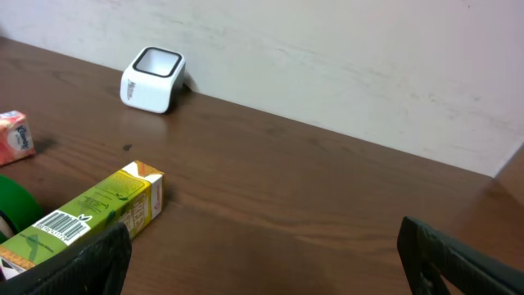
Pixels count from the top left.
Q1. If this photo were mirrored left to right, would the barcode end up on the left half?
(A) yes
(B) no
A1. B

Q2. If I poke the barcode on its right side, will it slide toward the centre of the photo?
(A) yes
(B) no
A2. B

